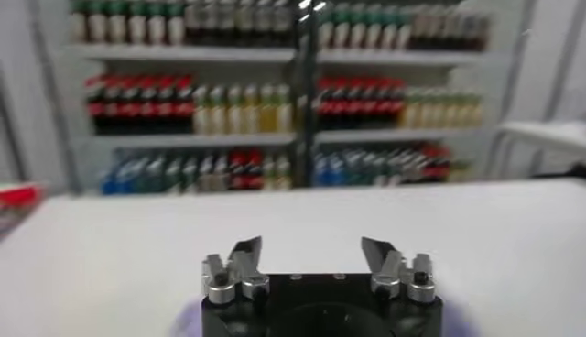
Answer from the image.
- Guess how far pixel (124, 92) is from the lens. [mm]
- I'd estimate 1232 mm.
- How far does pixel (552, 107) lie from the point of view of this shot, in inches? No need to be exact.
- It's 89 in away.
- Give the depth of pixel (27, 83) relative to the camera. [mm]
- Depth: 1701 mm.
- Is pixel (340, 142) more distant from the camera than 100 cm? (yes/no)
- Yes
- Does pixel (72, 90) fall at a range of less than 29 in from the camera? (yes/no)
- No
